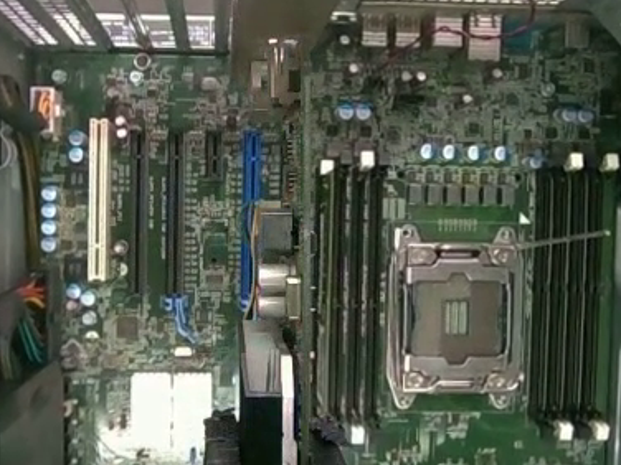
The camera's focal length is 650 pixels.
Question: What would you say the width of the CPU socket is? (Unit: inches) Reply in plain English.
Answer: I'd estimate 3.0 inches.

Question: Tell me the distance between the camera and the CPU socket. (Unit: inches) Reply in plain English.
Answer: The depth is 14.2 inches.

